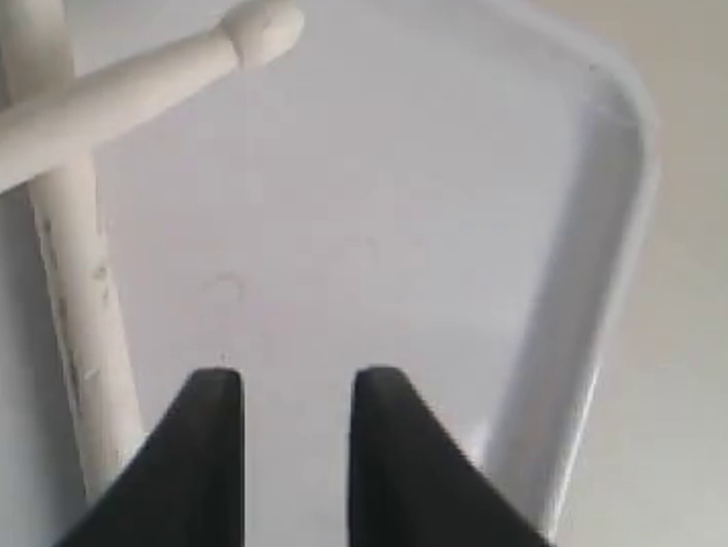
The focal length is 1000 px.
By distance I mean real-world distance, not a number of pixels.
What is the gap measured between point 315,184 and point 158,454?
5.98 inches

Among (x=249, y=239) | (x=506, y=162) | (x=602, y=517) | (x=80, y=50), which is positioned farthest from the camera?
(x=602, y=517)

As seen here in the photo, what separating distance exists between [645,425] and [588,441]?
25mm

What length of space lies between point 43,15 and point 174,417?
0.123m

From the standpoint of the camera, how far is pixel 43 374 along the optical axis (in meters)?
0.219

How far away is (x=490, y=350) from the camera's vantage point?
10.43 inches

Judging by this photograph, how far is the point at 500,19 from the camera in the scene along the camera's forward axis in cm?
25.8

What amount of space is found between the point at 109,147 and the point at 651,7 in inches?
6.23

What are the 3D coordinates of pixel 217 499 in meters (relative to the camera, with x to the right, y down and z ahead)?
(-0.013, 0.020, 0.091)

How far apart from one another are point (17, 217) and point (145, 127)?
0.034 m

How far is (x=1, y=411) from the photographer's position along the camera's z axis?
216 millimetres

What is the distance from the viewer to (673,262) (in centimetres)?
29.2

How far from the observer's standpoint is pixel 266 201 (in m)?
0.237

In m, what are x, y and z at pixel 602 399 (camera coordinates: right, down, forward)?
(0.063, 0.033, 0.281)

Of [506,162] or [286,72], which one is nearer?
[286,72]

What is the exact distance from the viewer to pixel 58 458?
0.727ft

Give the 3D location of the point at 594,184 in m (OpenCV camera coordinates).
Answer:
(0.062, -0.024, 0.274)

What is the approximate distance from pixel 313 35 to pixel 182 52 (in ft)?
0.155

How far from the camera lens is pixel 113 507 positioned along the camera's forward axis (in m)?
0.086

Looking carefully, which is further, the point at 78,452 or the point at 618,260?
the point at 618,260

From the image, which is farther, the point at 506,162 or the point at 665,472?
the point at 665,472

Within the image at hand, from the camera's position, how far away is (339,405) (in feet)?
0.815

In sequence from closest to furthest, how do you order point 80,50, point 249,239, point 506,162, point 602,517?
point 80,50 < point 249,239 < point 506,162 < point 602,517
